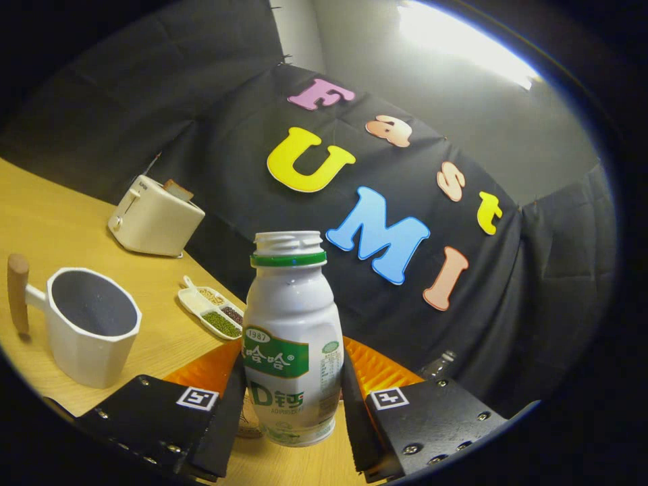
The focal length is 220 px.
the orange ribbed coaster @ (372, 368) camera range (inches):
3.8
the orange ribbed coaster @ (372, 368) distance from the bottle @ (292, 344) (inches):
1.8
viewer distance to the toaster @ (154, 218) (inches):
14.3
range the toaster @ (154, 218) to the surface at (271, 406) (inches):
18.0
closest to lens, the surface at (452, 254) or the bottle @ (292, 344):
bottle @ (292, 344)
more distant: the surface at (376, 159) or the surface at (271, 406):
surface at (376, 159)
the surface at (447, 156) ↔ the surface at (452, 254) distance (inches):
20.2
